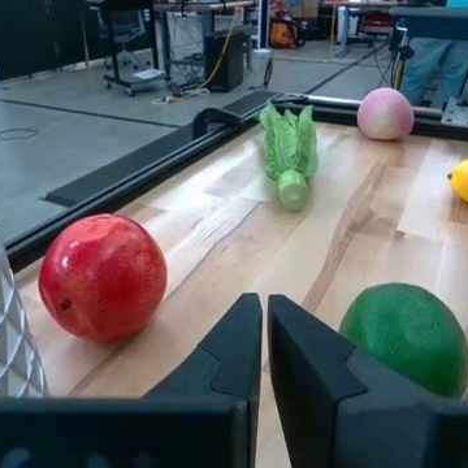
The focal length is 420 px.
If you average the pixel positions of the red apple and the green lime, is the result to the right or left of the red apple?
right
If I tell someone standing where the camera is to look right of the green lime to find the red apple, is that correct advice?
no
